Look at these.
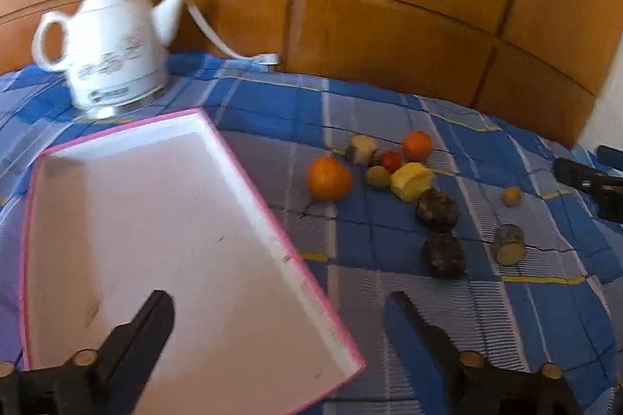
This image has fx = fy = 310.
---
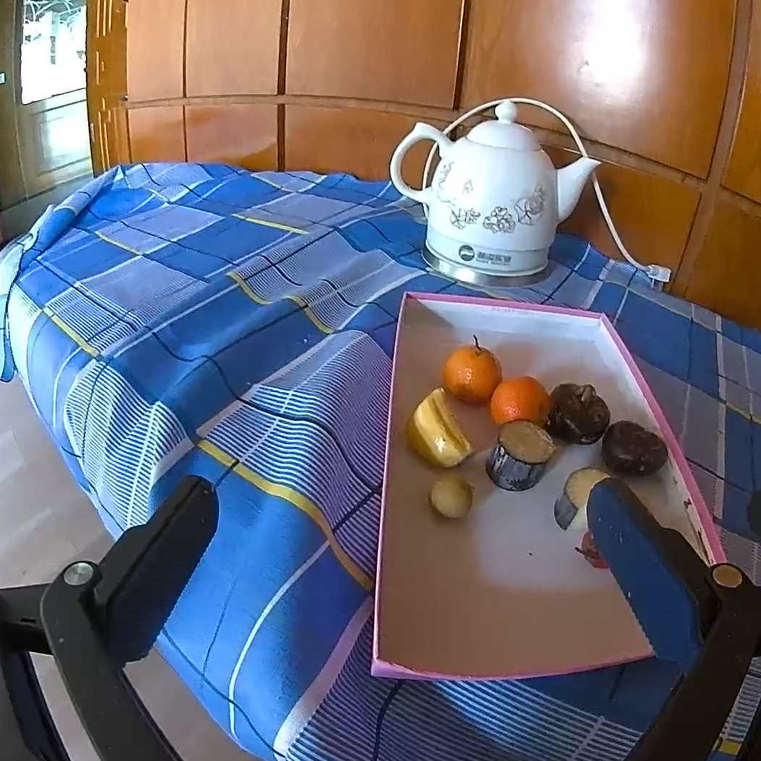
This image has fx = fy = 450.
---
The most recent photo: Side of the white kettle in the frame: right.
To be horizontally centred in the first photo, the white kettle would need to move right.
